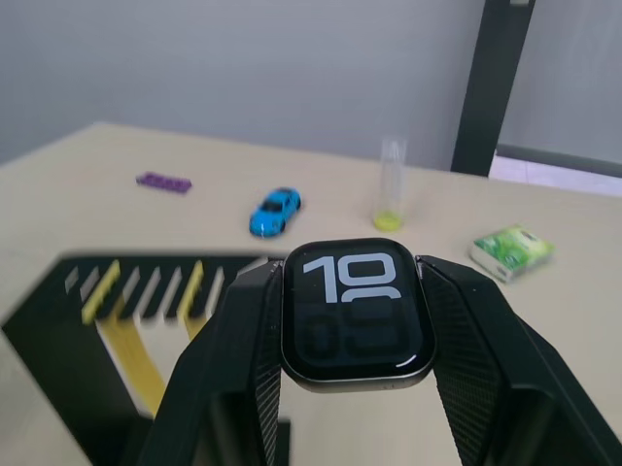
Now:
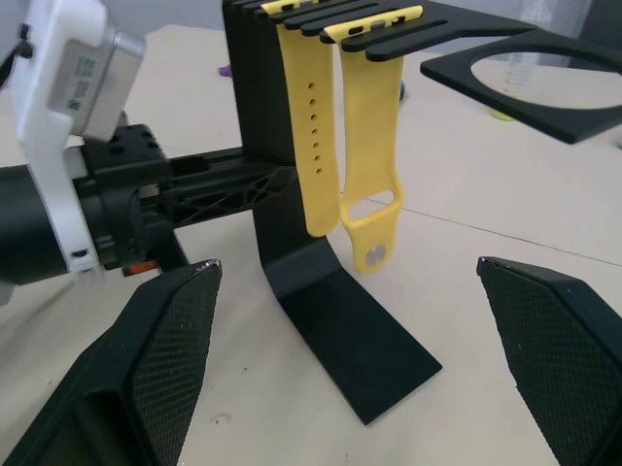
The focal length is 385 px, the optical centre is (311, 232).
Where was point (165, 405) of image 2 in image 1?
on the gripper
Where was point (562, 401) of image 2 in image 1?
on the gripper
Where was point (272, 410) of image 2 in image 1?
out of view
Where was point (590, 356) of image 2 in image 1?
on the gripper
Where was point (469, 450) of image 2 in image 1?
out of view
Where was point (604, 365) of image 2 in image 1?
on the gripper
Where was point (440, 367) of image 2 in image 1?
out of view
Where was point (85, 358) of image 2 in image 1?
on the gripper
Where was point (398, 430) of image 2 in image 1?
out of view
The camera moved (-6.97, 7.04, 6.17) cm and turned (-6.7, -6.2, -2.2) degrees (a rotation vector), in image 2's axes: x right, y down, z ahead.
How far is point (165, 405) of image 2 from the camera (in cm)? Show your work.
Same point in image 1: it moves with the camera, so can't triangulate
Estimated depth ~ 6.8 cm
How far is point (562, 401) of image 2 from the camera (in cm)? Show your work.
Same point in image 1: it moves with the camera, so can't triangulate
Estimated depth ~ 7.0 cm
